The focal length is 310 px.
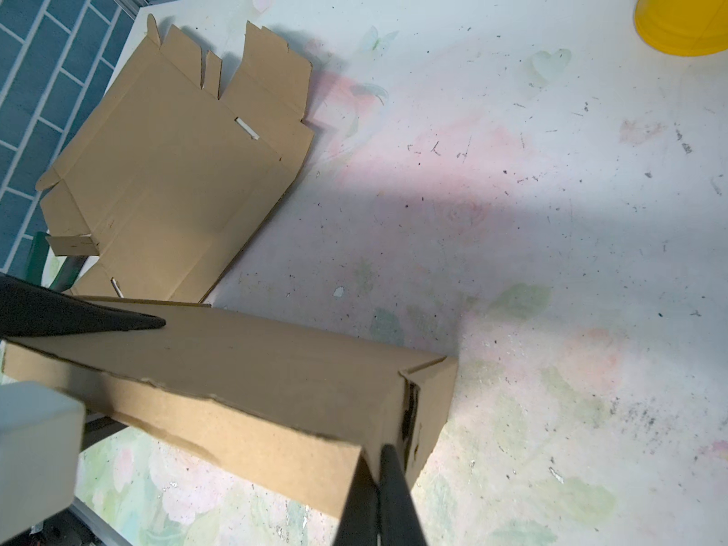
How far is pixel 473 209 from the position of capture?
28.9 cm

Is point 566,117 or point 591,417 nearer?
point 591,417

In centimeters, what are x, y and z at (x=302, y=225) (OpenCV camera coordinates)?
(-6.8, -4.9, 35.4)

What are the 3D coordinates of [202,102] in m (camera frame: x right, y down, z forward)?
(-0.238, -0.235, 0.474)

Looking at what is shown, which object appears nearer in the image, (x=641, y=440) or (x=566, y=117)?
(x=641, y=440)

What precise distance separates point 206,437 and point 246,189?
0.353 metres

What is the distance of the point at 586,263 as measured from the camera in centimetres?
24.4

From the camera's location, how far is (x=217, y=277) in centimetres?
37.4

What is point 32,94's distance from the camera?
1.826ft

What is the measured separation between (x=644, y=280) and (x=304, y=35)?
470 mm

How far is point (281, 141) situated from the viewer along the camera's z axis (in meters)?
0.393

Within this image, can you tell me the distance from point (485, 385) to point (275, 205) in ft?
0.940

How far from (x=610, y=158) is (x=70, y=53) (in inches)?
33.58

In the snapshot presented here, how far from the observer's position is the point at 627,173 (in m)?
0.251

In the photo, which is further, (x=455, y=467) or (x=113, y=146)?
(x=113, y=146)

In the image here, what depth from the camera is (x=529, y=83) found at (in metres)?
0.301

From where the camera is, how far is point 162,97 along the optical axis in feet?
1.684
